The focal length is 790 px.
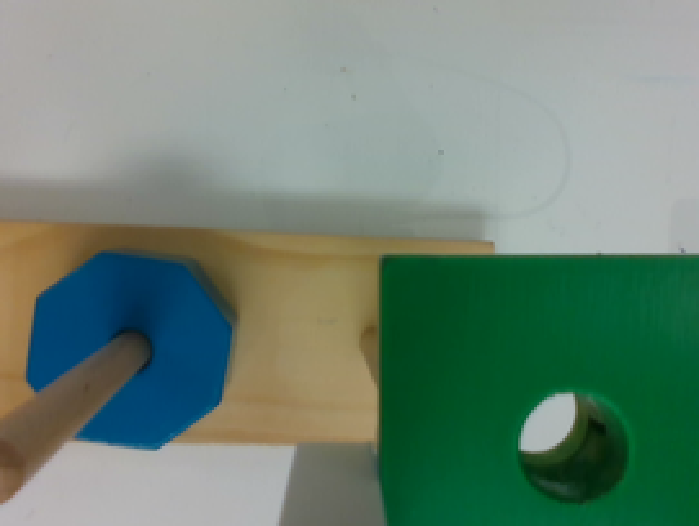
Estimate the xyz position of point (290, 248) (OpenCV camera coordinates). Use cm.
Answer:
(-2.4, -0.6, 31.6)

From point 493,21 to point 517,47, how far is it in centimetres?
1.5

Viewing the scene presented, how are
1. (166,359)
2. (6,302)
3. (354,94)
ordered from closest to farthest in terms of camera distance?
(166,359) → (6,302) → (354,94)

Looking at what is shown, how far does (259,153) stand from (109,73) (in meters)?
0.069

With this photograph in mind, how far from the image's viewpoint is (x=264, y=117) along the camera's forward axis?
33.2 centimetres

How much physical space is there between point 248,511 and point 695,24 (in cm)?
28.2

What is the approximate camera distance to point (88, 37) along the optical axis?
32.7 cm

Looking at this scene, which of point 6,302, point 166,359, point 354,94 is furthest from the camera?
point 354,94

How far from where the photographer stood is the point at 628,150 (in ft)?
1.115

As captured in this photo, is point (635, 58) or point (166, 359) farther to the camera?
point (635, 58)

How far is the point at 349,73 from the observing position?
0.332m

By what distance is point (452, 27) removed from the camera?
1.094 ft

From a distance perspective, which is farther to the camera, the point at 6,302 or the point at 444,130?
the point at 444,130

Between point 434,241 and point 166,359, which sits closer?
point 166,359

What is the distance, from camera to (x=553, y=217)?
0.340m

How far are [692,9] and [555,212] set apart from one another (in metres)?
0.104

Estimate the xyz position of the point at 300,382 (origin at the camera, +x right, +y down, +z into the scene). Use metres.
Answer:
(-0.020, 0.048, 0.320)

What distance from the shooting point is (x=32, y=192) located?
0.329 m

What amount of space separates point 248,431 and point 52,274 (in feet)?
0.324

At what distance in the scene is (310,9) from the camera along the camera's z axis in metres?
0.330

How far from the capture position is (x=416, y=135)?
335 mm

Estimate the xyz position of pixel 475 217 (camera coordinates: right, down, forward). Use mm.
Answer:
(54, -19, 338)

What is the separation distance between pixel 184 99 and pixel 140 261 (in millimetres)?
82
